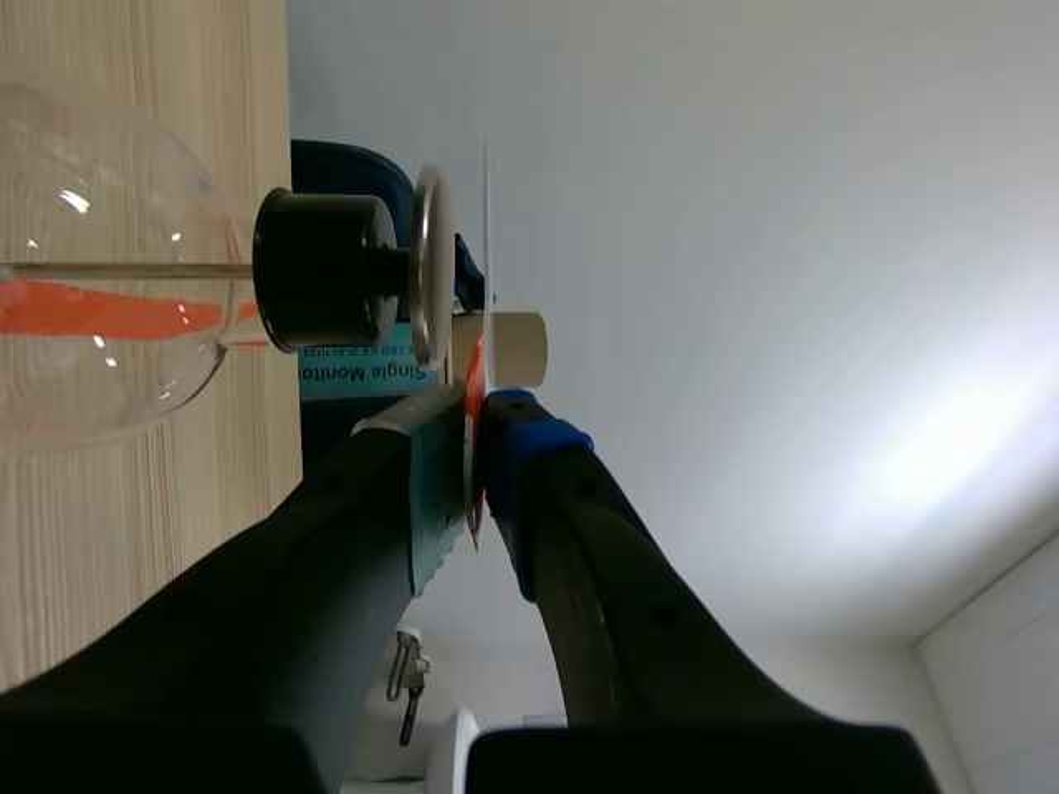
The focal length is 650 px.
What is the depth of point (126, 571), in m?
0.279
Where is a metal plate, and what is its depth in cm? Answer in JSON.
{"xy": [427, 267], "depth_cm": 13.7}
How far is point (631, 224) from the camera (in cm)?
100.3
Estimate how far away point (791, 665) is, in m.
2.440
